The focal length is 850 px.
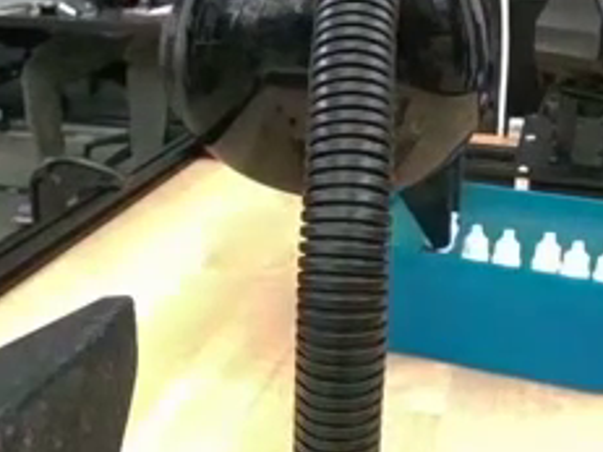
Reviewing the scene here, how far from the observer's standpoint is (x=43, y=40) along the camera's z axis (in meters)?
2.615

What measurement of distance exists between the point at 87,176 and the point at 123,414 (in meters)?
0.605

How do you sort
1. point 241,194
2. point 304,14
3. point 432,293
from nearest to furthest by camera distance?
point 304,14 → point 432,293 → point 241,194

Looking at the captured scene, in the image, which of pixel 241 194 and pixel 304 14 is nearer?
pixel 304 14

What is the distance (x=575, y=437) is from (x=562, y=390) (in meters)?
0.041

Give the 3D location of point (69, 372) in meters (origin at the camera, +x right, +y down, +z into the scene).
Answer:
(-0.023, 0.014, 0.085)

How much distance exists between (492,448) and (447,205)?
0.544 feet

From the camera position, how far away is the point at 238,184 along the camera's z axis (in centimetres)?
74.4

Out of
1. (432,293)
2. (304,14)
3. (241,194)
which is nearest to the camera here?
(304,14)

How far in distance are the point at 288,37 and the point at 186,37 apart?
4.0 centimetres

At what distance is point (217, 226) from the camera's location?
0.658 m

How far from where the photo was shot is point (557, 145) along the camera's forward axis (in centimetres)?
74.3

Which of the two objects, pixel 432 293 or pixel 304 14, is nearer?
pixel 304 14

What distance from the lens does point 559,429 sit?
1.360 ft

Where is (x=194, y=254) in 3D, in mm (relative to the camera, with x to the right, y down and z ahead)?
(-75, 20, 604)

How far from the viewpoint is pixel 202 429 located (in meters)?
0.415

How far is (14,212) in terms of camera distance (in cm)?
302.7

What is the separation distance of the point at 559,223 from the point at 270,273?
7.61 inches

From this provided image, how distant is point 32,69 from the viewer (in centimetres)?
267.2

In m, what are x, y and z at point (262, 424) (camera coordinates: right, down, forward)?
(-0.019, 0.096, 0.417)

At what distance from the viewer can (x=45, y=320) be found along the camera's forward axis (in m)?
0.513

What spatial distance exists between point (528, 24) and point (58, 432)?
959mm
